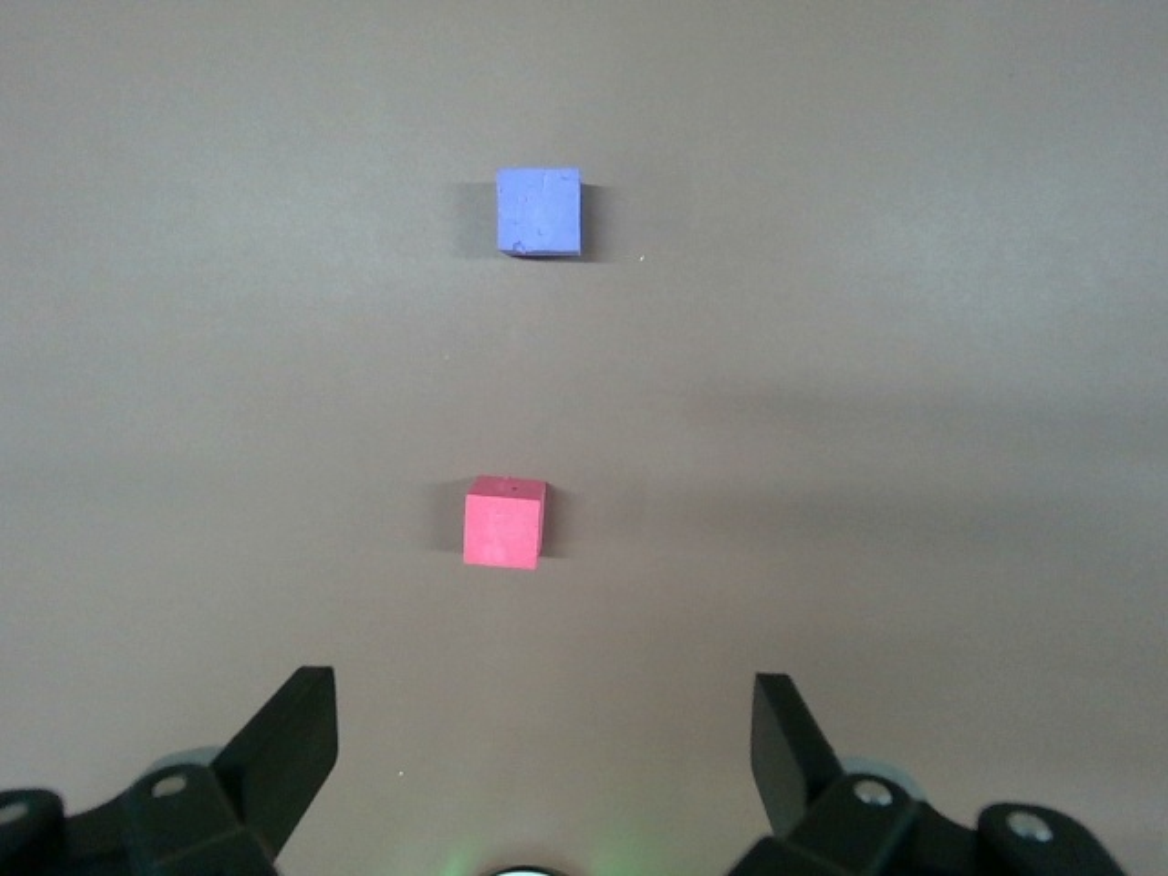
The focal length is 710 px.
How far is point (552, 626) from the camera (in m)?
0.651
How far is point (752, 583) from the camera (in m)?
0.641
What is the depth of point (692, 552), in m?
0.636
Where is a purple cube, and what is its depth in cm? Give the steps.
Location: (537, 196)
Opposite edges: (539, 168), (539, 256)
Size in pixels = 256 - 168 = 88 px
Actual size ≈ 6.3 cm
Depth = focal length × actual size / size in pixels = 710 × 6.3 / 88 = 50.8 cm
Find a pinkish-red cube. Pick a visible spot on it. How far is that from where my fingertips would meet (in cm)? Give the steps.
Where the fingertips would meet: pixel (545, 713), depth ≈ 16.4 cm
Pinkish-red cube: pixel (504, 506), depth ≈ 57.0 cm
Ahead = object depth - fingertip depth = 57.0 - 16.4 = 40.6 cm
Right of the fingertips ≈ -5.8 cm
Down from the fingertips ≈ -1.3 cm
Distance = √(ahead² + right² + down²) = √(40.6² + (-5.8)² + (-1.3)²) = 41.0 cm
